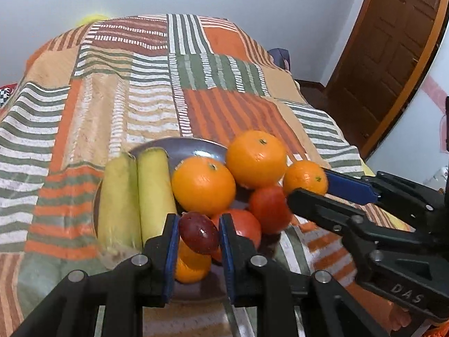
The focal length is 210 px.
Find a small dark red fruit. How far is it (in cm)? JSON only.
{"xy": [199, 234], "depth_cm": 11.1}
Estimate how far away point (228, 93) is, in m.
0.375
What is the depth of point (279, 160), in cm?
20.5
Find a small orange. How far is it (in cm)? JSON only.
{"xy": [256, 156], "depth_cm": 20.0}
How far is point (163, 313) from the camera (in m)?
0.143
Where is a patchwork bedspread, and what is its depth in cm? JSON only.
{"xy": [105, 89], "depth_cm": 29.9}
